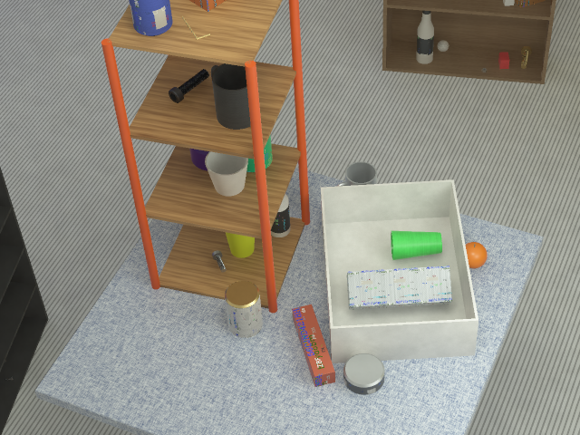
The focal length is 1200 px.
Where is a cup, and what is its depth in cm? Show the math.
Pixel: (227, 172)
Edge pixels: (208, 172), (245, 178)
Span in the image = sqrt((245 - 208)^2 + (178 - 172)^2) = 37 px
True span ≈ 7.9 cm
Distance from the camera = focal length * true span / span in the image = 1200 * 7.9 / 37 = 256.2 cm
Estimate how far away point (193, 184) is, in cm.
256.8
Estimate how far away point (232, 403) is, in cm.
246.8
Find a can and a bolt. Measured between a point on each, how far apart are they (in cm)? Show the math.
Can: at (363, 373), depth ≈ 246.1 cm
Bolt: at (188, 86), depth ≈ 240.3 cm
Gap in the image plane ≈ 68.1 cm
Depth gap = 246.1 - 240.3 = 5.8 cm
Total distance = sqrt(gap in the image plane^2 + depth gap^2) = sqrt(68.1^2 + 5.8^2) = 68.3 cm
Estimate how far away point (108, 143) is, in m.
4.210
